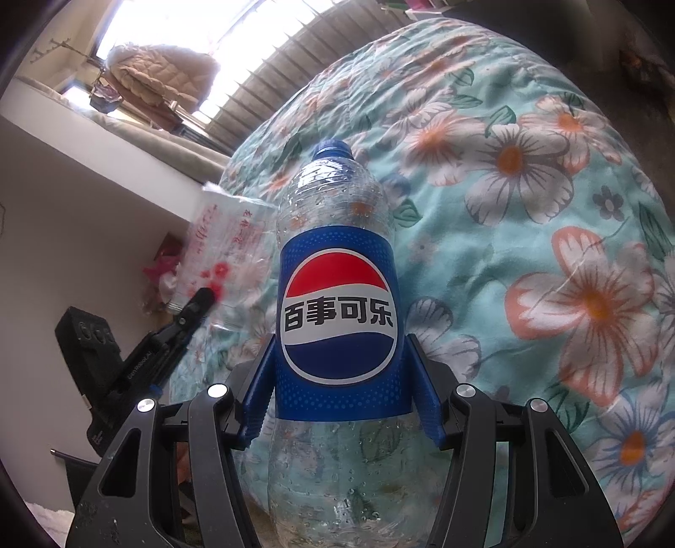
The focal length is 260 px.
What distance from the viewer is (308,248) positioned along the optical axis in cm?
10.6

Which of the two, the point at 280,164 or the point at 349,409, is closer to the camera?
the point at 349,409

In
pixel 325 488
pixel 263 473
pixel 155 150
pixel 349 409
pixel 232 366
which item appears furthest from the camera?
pixel 155 150

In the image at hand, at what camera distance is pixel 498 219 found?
10.9 centimetres

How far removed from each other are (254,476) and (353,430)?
0.12m

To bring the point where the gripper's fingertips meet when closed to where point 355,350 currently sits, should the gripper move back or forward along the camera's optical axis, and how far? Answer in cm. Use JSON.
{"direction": "back", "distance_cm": 4.2}

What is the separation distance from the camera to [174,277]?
3.651 feet

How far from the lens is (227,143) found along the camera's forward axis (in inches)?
83.60

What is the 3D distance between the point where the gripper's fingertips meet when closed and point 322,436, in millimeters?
63

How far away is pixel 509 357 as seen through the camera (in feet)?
0.29

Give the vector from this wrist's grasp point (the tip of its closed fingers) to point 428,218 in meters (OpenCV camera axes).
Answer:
(0.046, -0.069, 0.009)

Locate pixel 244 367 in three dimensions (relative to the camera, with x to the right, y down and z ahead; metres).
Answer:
(-0.038, 0.035, 0.090)

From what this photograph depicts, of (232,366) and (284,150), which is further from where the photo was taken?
(284,150)

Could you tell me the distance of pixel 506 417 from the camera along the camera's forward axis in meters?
0.06

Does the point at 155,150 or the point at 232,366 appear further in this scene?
the point at 155,150

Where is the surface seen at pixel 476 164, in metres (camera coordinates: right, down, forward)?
(0.074, -0.064, 0.123)

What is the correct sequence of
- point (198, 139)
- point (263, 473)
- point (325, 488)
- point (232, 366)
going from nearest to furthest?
point (325, 488) < point (263, 473) < point (232, 366) < point (198, 139)

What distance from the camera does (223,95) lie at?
5.550 ft

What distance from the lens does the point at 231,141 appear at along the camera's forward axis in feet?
6.97

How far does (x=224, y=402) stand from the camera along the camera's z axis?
6.9 cm

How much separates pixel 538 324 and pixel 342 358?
0.08m

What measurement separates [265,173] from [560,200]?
1.118 ft

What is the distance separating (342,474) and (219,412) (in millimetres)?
99

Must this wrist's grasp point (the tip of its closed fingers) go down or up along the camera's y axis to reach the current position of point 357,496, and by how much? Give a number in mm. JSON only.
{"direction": "down", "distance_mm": 90}

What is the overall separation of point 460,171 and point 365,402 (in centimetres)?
12.9

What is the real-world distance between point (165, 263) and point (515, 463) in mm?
1473

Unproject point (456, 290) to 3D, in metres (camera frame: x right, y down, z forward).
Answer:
(0.053, 0.006, 0.116)
